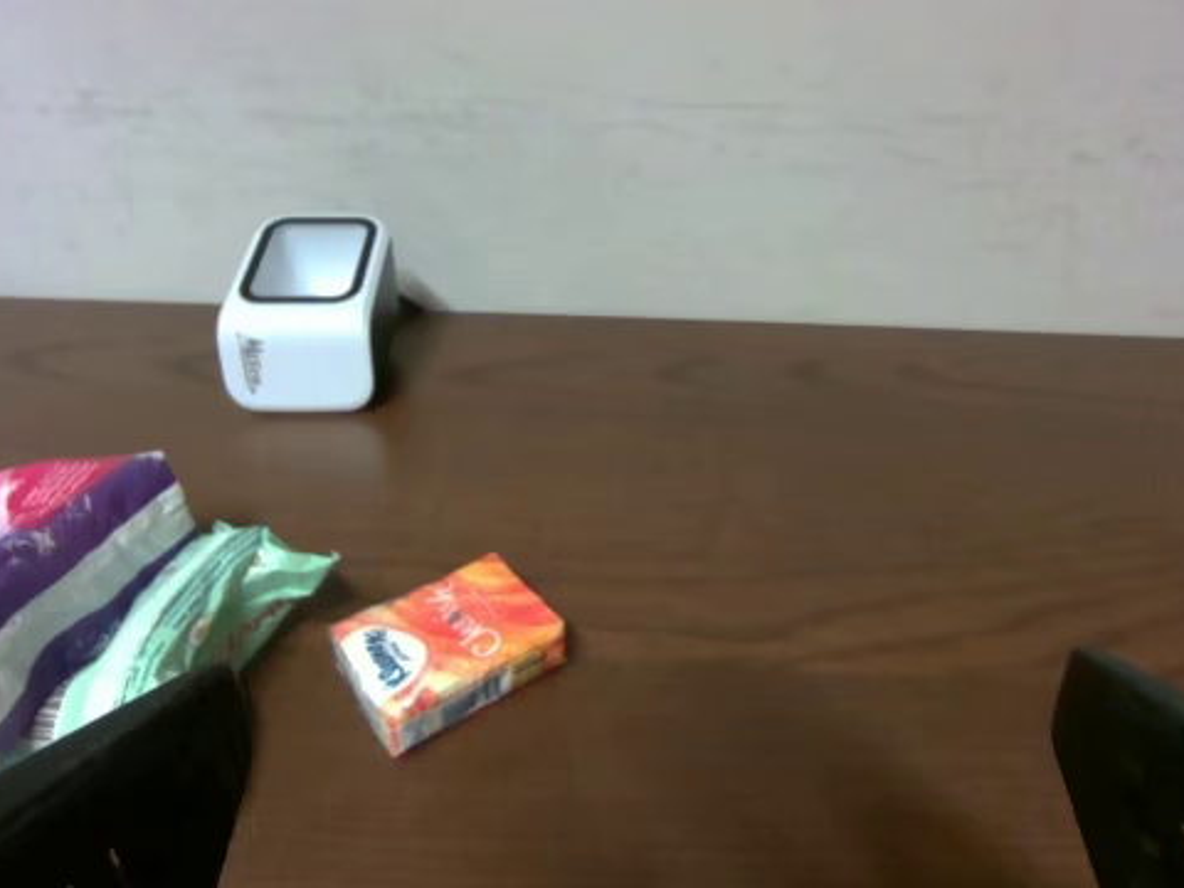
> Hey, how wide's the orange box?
7.3 cm.
